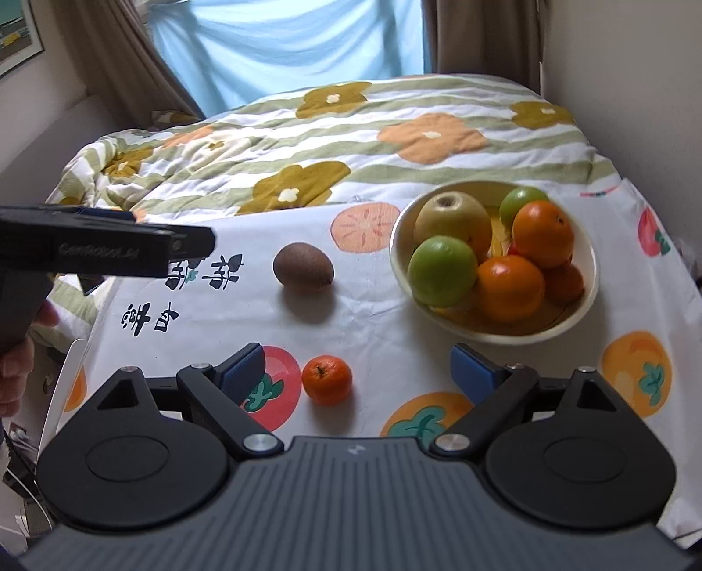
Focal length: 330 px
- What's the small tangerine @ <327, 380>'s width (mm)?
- approx. 38 millimetres
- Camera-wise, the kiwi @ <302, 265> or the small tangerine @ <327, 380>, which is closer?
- the small tangerine
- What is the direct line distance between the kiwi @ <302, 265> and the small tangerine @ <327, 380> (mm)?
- approx. 115 millimetres
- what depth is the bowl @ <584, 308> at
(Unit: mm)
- approx. 213 millimetres
